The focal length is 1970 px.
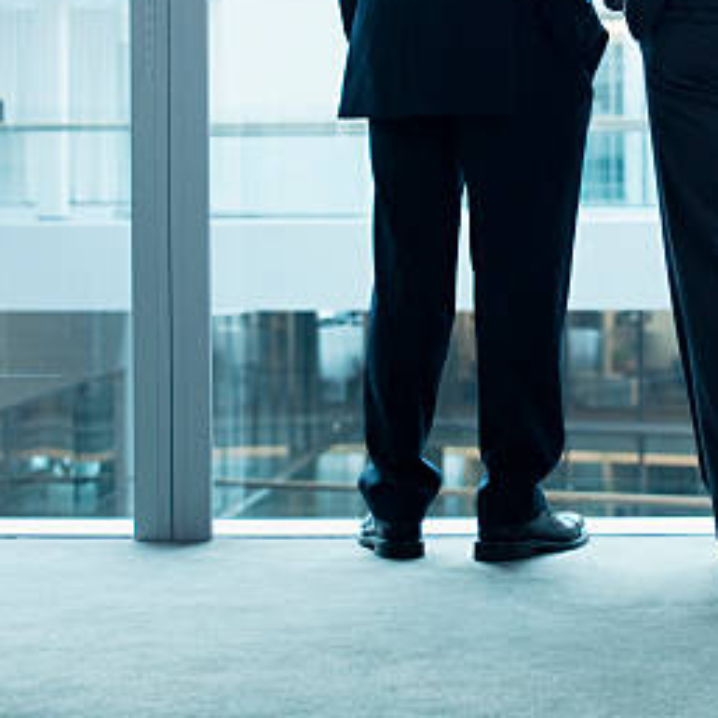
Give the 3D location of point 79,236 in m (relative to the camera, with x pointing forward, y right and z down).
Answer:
(3.48, -0.50, -0.22)

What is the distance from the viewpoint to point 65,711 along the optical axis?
2290mm

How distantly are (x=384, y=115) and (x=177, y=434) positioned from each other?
729mm

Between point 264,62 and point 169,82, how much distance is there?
18cm

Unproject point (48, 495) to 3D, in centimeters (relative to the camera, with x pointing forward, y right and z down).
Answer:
(355, -55, 24)

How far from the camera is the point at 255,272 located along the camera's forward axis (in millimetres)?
3474

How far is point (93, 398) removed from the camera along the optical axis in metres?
3.49

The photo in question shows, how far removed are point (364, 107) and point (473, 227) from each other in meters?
0.26

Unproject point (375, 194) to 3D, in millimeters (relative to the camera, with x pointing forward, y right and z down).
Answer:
(3179, 27, -267)

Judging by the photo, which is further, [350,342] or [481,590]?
[350,342]

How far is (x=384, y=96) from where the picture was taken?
9.96 ft

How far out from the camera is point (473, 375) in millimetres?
3487

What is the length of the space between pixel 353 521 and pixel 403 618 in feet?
2.48

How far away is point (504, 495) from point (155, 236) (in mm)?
759

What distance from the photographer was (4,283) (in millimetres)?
3515

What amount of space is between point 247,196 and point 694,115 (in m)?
0.85

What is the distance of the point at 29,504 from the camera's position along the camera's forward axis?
356 cm

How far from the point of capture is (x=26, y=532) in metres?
3.53

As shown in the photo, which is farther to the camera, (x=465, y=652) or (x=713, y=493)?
(x=713, y=493)

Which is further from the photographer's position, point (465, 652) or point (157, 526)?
point (157, 526)

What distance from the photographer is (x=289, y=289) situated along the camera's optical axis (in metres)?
3.49
